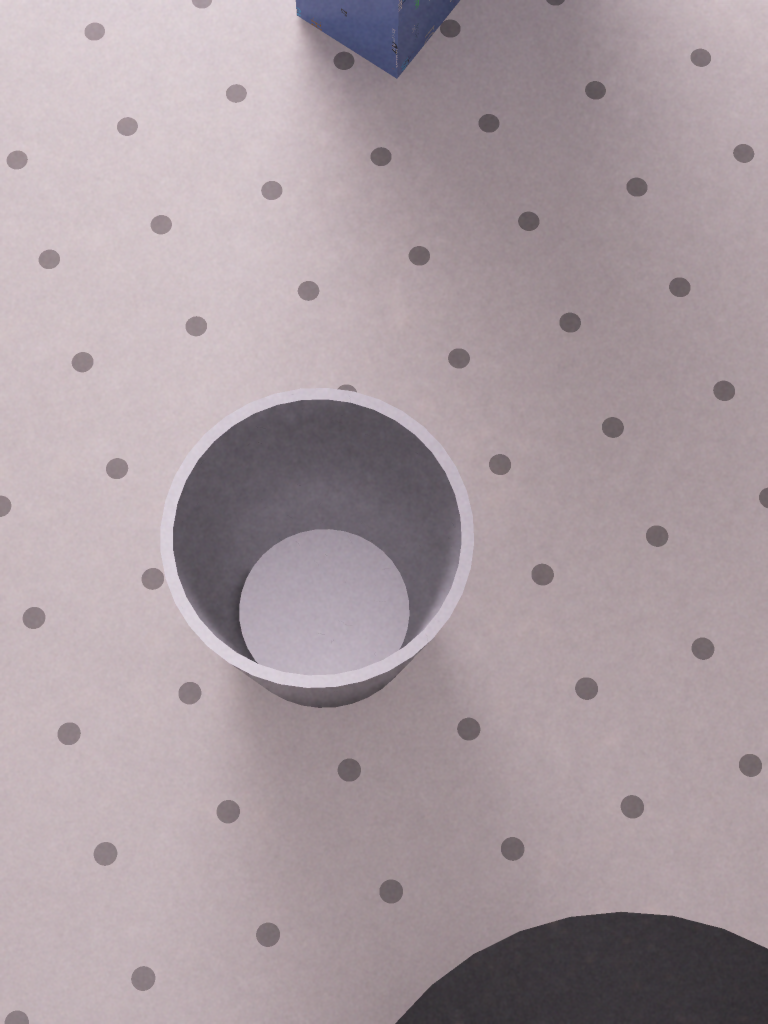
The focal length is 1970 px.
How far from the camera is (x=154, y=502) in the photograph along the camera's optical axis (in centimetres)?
55.4

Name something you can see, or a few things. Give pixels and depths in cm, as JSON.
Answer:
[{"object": "cup", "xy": [317, 542], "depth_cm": 54.6}]

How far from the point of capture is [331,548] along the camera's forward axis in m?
0.546

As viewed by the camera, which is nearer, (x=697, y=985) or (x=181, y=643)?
(x=697, y=985)

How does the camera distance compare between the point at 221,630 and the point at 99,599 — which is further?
the point at 99,599

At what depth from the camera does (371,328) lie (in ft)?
1.872

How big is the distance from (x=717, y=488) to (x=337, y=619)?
0.375 ft

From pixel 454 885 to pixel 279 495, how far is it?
0.372 ft

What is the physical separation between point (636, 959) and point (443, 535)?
8.96 inches

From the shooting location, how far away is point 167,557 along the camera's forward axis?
18.53 inches

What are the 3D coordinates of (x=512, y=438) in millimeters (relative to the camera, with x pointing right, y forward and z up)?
(37, 560, 21)

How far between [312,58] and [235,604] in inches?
6.90

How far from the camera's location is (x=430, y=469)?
486 mm

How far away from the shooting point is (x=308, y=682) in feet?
1.514

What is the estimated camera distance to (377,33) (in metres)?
0.578

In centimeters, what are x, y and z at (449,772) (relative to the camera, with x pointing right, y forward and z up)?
(1.8, 53.1, -7.0)

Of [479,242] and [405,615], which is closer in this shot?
[405,615]

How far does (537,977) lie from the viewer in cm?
27.4
